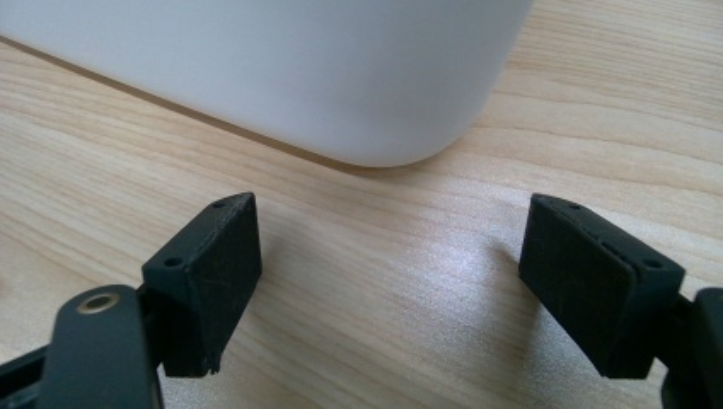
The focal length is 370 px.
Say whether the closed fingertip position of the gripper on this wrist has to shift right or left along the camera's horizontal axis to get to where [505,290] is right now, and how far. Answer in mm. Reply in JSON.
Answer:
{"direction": "right", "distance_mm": 31}

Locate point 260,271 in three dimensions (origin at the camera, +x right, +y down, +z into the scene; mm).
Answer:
(-27, 18, 100)

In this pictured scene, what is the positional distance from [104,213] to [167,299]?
2.91 inches

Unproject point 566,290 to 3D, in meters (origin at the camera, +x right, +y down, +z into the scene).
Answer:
(0.042, 0.018, 0.076)

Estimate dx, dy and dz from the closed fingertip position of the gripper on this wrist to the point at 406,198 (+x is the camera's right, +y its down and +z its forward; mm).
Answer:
(5, -8, 2)

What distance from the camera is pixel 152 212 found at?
0.111m

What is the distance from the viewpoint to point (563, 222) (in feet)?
0.251

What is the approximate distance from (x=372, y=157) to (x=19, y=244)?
10.4cm

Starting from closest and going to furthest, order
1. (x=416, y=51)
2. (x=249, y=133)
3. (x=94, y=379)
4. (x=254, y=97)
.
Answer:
(x=94, y=379) → (x=416, y=51) → (x=254, y=97) → (x=249, y=133)

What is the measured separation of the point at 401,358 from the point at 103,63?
126 millimetres

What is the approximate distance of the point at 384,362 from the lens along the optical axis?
0.093 m

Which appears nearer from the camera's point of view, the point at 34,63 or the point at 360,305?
the point at 360,305

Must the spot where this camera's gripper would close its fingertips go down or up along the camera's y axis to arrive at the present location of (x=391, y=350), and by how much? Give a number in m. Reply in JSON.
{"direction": "down", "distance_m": 0.031}

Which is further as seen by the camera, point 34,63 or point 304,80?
point 34,63

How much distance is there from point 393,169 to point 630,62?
0.108 m

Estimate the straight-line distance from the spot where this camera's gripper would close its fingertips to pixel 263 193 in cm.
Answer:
4.0

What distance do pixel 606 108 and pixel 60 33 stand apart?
182 millimetres

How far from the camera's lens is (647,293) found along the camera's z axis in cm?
6.0

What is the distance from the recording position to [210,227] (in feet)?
0.216

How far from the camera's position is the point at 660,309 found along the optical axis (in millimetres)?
61

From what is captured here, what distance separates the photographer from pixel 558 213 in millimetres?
79

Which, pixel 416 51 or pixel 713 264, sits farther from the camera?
pixel 713 264

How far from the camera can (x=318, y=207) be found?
112 millimetres

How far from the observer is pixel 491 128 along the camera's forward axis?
0.419 feet

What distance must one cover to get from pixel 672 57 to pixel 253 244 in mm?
174

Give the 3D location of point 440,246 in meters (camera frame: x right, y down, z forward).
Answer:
(0.023, 0.012, 0.107)

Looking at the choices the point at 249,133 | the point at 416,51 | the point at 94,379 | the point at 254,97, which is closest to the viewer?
the point at 94,379
